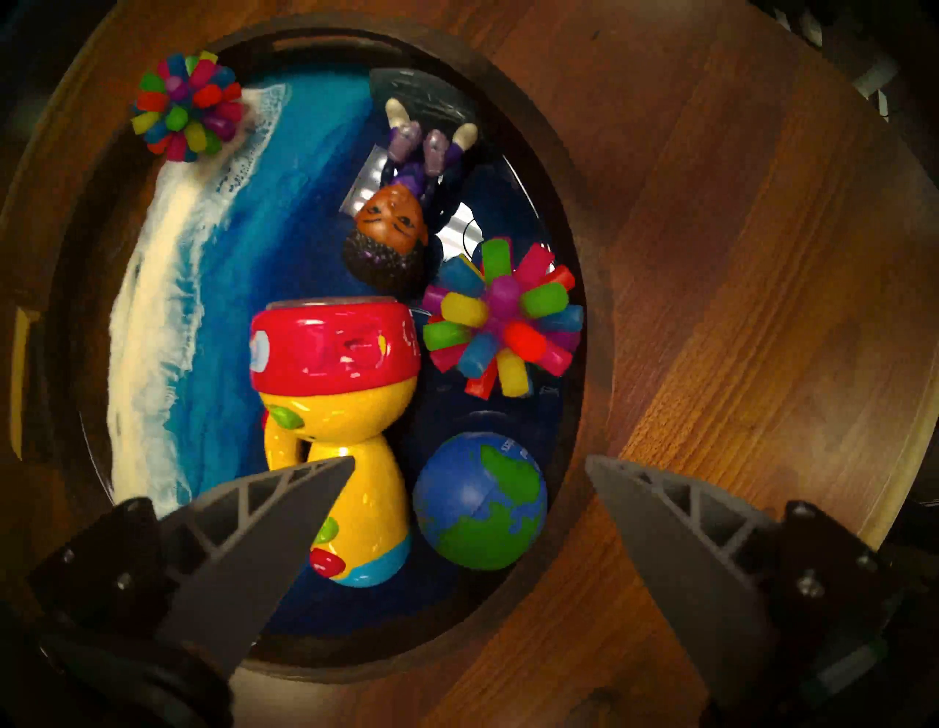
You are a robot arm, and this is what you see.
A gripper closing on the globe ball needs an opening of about 58 millimeters.
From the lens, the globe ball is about 143 millimeters away.
